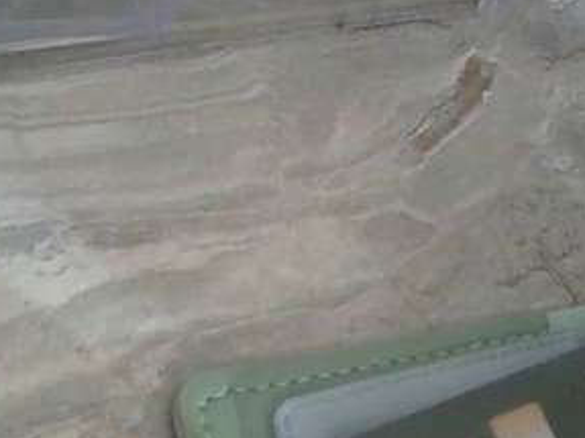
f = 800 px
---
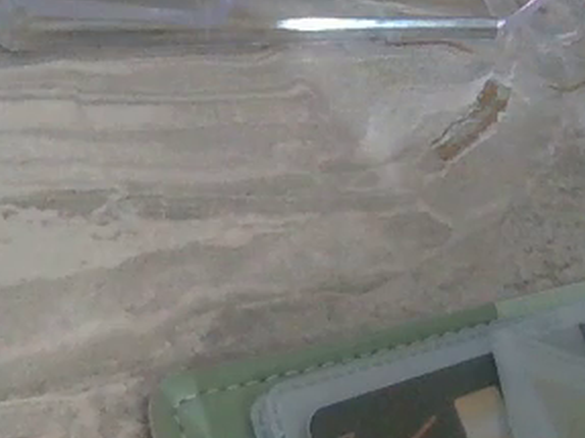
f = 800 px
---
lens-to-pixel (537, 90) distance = 0.155 m.
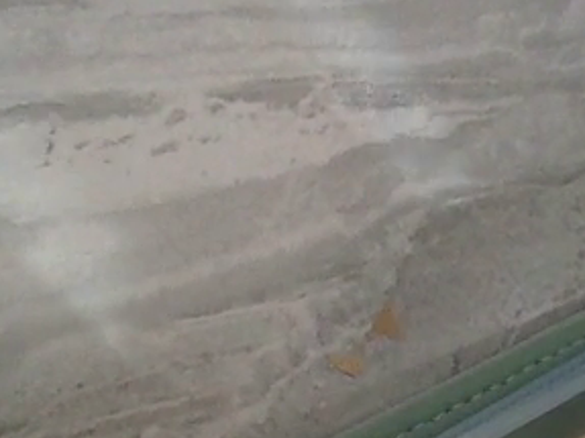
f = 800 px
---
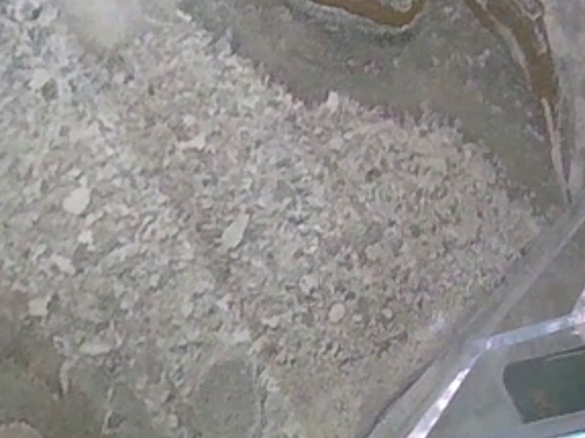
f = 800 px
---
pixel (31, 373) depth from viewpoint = 0.088 m.
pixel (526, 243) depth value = 0.151 m.
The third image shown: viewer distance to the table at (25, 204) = 0.089 m.
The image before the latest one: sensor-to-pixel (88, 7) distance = 0.096 m.
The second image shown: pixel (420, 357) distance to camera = 0.112 m.
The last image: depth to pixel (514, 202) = 0.152 m.
